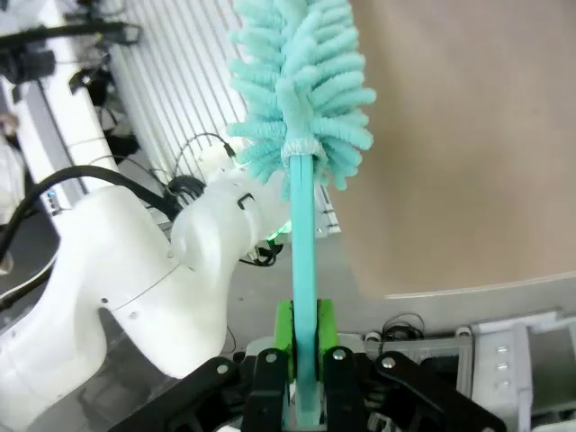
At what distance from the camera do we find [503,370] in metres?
0.909

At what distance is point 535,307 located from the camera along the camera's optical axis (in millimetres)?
1030

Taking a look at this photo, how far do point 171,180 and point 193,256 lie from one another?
17.04 inches

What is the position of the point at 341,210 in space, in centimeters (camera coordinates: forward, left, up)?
(47.3, -9.3, 2.2)

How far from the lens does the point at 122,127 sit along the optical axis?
0.747 meters

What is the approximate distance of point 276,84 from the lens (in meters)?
0.120

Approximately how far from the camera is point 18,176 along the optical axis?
1013 millimetres

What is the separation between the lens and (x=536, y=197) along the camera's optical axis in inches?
12.12

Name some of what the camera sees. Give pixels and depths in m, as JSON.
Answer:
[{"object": "duster", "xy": [302, 99], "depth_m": 0.124}]

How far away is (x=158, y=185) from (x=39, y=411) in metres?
0.616

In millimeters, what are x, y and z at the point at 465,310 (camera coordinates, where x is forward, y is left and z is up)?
(1218, -804, -364)

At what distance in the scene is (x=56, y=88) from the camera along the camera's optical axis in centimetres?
68.0

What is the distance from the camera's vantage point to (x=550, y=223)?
309 millimetres

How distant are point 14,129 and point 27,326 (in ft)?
3.482

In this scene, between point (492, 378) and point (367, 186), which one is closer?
point (367, 186)

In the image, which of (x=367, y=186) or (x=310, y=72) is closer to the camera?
(x=310, y=72)

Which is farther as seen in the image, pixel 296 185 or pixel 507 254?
pixel 507 254

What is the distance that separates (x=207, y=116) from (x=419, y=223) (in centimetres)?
47.1
